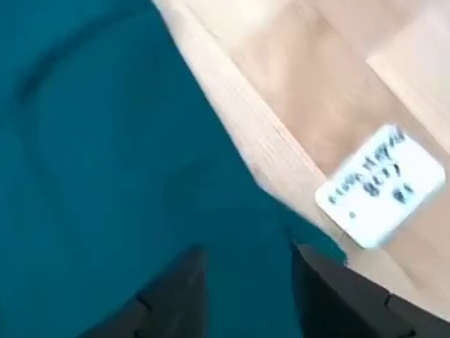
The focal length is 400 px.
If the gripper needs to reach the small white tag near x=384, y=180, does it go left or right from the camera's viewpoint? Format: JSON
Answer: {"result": "right"}
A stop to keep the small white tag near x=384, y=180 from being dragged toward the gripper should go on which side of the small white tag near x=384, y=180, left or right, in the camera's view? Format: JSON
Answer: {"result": "left"}
